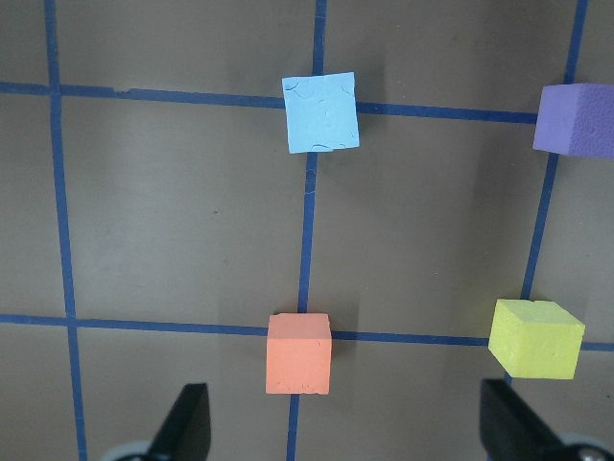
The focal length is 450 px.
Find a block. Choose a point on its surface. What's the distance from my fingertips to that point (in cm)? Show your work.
Where the fingertips would meet: at (341, 391), depth ~ 16.0 cm
Block: at (320, 103), depth ~ 36.3 cm
Ahead = object depth - fingertip depth = 36.3 - 16.0 = 20.3 cm
Right of the fingertips ~ -0.2 cm
Down from the fingertips ~ -16.1 cm
Straight-line distance = sqrt(ahead**2 + right**2 + down**2) = sqrt(20.3**2 + (-0.2)**2 + (-16.1)**2) = 25.9 cm
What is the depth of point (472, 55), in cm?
41.1
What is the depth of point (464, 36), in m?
0.407
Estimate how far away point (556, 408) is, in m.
0.508
